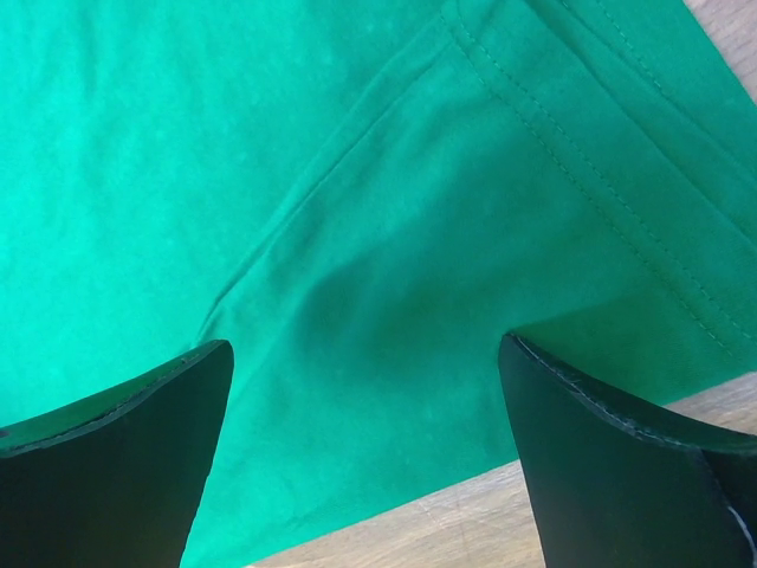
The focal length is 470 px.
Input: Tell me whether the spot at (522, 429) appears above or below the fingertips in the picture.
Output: below
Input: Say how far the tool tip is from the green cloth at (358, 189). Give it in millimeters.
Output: roughly 52 mm
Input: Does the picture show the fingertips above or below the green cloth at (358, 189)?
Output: below
